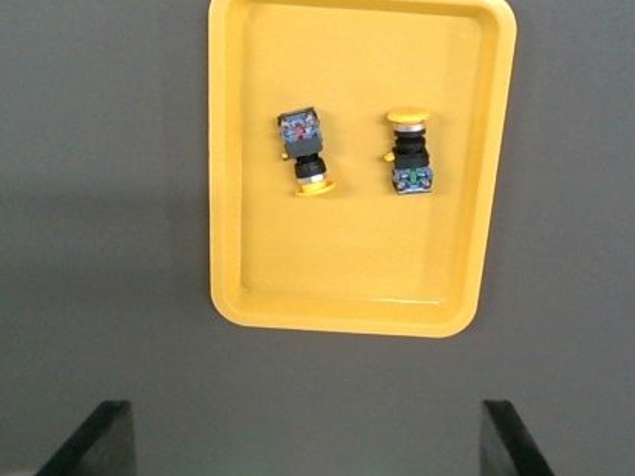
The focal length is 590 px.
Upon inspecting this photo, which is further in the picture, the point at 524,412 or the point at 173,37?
the point at 524,412

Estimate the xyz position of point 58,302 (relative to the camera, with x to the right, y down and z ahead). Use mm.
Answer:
(-275, 68, 640)

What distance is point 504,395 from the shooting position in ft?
2.133

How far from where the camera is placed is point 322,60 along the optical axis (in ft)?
1.758

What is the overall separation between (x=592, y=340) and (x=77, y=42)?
0.595m

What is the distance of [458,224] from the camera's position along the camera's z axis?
0.581 meters

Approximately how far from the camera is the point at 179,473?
710mm

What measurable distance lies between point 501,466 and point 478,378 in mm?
544

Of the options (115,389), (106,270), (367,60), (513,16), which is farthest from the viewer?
(115,389)

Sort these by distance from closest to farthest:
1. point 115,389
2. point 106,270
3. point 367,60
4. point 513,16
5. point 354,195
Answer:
1. point 513,16
2. point 367,60
3. point 354,195
4. point 106,270
5. point 115,389

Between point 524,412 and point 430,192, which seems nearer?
point 430,192

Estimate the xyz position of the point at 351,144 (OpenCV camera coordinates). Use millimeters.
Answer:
(32, -89, 562)

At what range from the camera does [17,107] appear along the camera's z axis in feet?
1.867

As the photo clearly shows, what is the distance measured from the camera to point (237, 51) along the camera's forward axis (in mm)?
530

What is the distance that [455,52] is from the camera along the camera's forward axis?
52.7 centimetres

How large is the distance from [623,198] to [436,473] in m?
0.372

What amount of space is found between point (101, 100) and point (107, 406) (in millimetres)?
474

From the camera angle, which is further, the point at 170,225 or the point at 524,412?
the point at 524,412

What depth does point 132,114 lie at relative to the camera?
565 mm

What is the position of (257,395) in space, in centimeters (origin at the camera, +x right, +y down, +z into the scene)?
(-6.6, 17.5, 66.7)

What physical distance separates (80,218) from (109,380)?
0.190 meters

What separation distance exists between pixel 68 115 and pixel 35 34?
0.078m

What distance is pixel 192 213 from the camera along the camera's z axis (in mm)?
596
